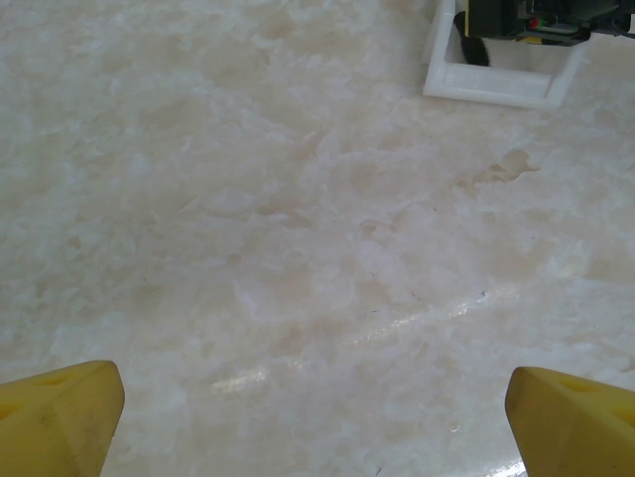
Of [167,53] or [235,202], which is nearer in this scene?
[235,202]

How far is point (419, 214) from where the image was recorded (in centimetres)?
35.1

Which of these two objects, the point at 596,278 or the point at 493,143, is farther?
the point at 493,143

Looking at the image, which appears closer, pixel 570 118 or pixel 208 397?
pixel 208 397

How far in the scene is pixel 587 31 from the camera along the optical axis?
28.6 cm

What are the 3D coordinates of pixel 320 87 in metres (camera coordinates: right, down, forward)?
(0.010, -0.154, 0.390)

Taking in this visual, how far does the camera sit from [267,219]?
13.93 inches

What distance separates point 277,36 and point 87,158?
0.749 ft

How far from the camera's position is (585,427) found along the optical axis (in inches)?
2.77

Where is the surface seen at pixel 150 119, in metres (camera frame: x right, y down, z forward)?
(-0.159, -0.121, 0.385)

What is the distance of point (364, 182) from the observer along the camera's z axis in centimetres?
36.1

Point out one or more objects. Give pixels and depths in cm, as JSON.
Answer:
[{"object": "bin", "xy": [496, 88], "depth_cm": 34.5}]

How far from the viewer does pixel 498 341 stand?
31.9 centimetres

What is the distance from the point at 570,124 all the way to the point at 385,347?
0.279 m

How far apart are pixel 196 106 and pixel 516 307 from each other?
34.9 cm

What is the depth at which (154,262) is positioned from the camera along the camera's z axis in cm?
34.5

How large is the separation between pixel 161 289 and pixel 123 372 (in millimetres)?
73

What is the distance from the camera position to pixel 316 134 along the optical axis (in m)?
0.376
